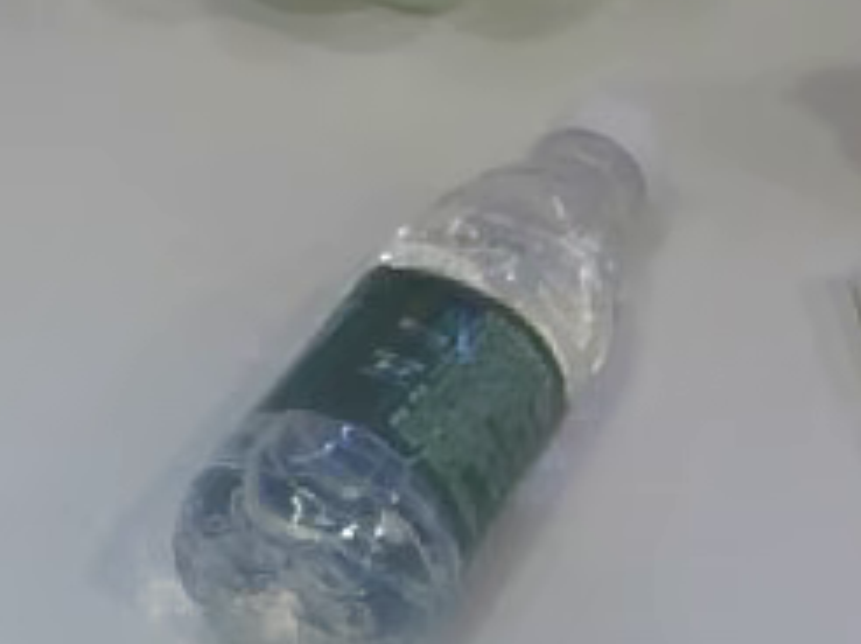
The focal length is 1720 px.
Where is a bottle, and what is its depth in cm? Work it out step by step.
Position in the image: (334, 526)
Opposite edges: (343, 306), (529, 460)
Apparent size = √((529 - 343)² + (460 - 306)²) = 241 px
True size ≈ 5.4 cm
Depth = focal length × true size / apparent size = 1720 × 5.4 / 241 = 38.5 cm
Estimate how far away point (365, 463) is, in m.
0.36
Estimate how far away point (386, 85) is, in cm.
51.9
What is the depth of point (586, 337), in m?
0.40
